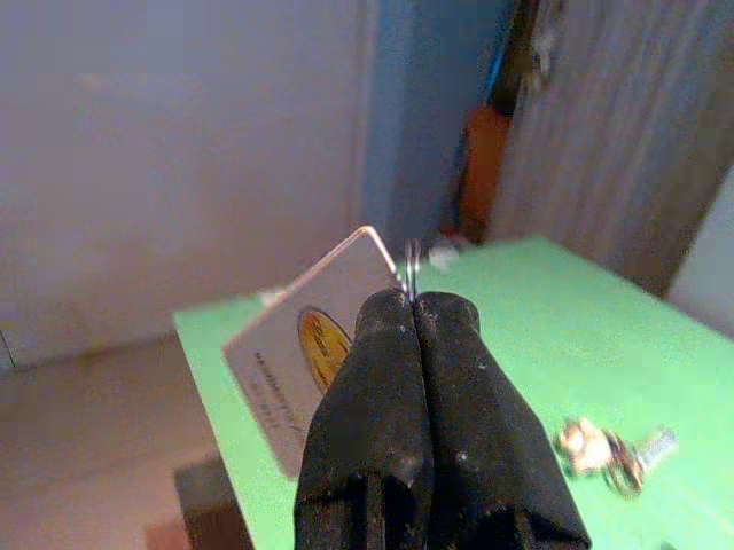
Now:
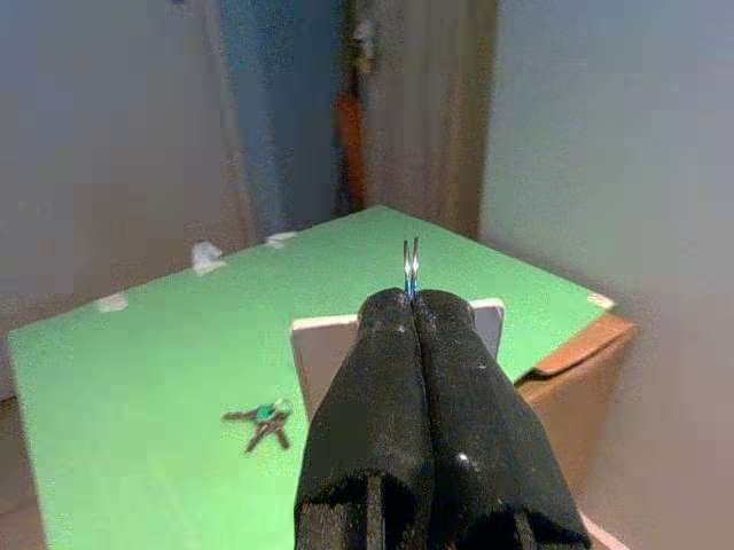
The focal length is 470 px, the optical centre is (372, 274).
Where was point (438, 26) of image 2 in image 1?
[642, 57]
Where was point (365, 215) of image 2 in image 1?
[525, 249]
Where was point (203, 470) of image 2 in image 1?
out of view
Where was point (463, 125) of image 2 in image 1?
[645, 169]
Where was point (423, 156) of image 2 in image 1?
[580, 192]
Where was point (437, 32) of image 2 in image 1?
[638, 63]
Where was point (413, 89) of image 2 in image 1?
[587, 120]
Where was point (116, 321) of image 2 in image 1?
hidden
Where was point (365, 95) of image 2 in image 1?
[520, 115]
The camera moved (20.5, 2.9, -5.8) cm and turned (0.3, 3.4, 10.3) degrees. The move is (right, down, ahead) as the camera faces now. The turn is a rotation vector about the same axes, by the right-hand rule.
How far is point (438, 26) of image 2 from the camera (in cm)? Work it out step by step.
Same point in image 1: (642, 57)
Lens distortion: small
Corrected for the turn = (642, 57) rotated by (-0.3, -3.4, -10.3) degrees = (565, 25)
Shift in x = 565 - 438 = 127 px
Pixels from centre = 565 - 372 = 193 px
Depth = (focal length × move right - pixels from centre × move ahead) / shift = (470 × 20.5 - 193 × (-5.8)) / 127 = (9635 - (-1119.4)) / 127 = 10754.4 / 127 = 84.7 cm
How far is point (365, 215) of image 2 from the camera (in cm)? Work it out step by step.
Same point in image 1: (525, 249)
Lens distortion: small
Corrected for the turn = (525, 249) rotated by (-0.3, -3.4, -10.3) degrees = (488, 228)
Shift in x = 488 - 365 = 123 px
Pixels from centre = 488 - 372 = 116 px
Depth = (focal length × move right - pixels from centre × move ahead) / shift = (470 × 20.5 - 116 × (-5.8)) / 123 = (9635 - (-672.8)) / 123 = 10307.8 / 123 = 83.8 cm
